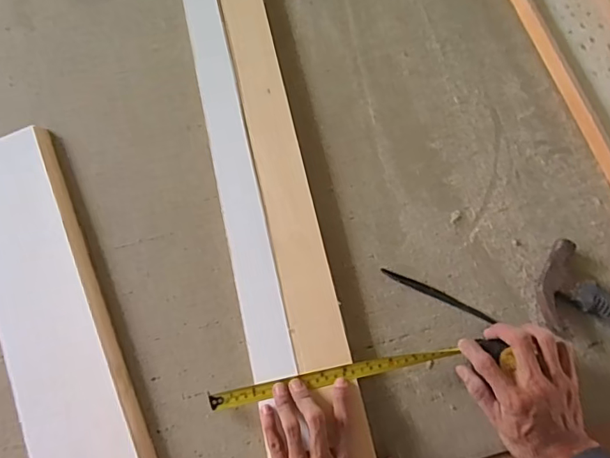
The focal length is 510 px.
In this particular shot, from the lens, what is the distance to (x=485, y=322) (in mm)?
586

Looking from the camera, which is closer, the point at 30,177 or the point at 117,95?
the point at 30,177

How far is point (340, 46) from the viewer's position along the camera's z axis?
2.421ft

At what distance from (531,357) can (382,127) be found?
13.49 inches

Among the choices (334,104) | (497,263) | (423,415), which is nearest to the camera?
(423,415)

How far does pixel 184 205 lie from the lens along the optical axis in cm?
65.7

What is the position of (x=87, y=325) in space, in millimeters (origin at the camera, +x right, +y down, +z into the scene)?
(-253, 112, 591)

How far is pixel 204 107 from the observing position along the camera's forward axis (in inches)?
26.95

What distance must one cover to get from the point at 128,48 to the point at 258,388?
0.52 m

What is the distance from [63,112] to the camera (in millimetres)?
714

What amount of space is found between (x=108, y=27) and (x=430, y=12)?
18.73 inches

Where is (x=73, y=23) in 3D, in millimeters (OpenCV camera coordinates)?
(-345, -306, 762)

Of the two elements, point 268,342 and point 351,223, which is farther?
point 351,223

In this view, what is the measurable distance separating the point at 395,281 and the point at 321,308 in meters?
0.10

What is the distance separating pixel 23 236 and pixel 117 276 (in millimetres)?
126

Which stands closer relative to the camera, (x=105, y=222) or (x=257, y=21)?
(x=105, y=222)

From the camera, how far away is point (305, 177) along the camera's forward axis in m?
0.65

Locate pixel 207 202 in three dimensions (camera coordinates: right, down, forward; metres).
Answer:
(-0.125, -0.033, 0.654)

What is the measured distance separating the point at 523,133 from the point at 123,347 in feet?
1.86

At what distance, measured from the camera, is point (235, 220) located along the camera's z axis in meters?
0.62

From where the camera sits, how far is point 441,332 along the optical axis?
58.7 cm

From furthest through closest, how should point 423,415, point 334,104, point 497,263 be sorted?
point 334,104, point 497,263, point 423,415

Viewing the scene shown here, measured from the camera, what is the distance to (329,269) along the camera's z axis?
605 mm
